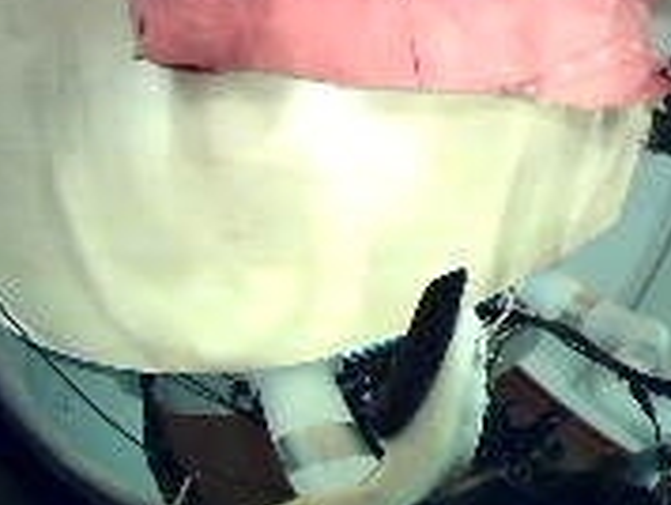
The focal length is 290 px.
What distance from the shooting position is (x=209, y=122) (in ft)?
0.54

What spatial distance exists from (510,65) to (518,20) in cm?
4.0

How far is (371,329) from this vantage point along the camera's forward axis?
1.170 feet

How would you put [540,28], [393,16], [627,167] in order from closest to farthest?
[393,16]
[540,28]
[627,167]

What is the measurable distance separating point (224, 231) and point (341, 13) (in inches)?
6.72

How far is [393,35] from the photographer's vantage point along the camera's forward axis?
0.13m

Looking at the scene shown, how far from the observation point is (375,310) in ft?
1.10

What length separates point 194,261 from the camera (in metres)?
0.23

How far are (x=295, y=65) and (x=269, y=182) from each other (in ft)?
0.30

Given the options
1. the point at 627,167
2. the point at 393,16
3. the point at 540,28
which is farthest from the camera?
the point at 627,167

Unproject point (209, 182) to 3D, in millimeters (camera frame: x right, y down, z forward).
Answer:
(-86, -39, 192)

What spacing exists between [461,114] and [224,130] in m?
0.19

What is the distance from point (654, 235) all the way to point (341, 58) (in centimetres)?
136.8

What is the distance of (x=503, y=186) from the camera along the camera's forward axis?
0.29 m

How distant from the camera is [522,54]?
0.16 meters

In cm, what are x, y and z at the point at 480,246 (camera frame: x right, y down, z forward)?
(17.3, 0.4, 33.8)

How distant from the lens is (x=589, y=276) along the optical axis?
3.601 ft

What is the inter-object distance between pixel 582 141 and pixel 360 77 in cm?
38.6

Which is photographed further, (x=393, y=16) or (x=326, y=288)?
(x=326, y=288)

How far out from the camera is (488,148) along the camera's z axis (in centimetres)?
24.5

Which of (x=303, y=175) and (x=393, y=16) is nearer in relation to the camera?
(x=393, y=16)

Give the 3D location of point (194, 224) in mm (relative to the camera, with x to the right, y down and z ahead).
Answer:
(-101, -12, 210)

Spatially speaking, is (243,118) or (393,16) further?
(243,118)
